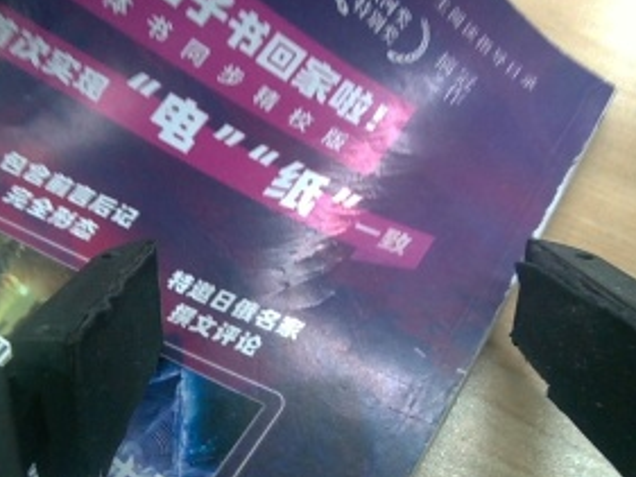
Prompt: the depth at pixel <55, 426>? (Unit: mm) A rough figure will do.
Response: The camera sees pixel <55, 426> at a depth of 57 millimetres.

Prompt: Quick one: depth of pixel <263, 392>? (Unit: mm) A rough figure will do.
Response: Pixel <263, 392> lies at roughly 96 millimetres from the camera.

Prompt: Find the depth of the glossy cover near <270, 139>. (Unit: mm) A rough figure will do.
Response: The glossy cover near <270, 139> has a depth from the camera of 123 millimetres.

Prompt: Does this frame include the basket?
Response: no

